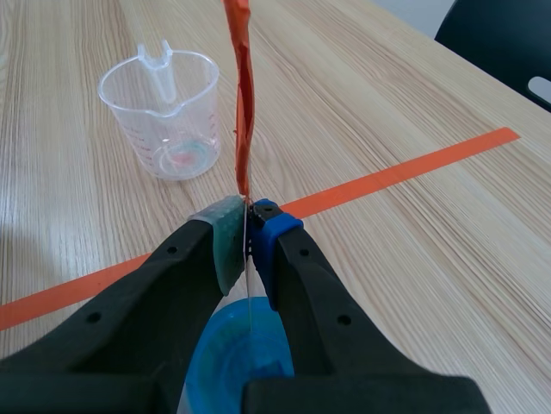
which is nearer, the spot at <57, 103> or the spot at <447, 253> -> The spot at <447, 253>
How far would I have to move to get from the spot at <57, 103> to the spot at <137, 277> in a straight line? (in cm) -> 41.9 cm
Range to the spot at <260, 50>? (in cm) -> 46.4 cm
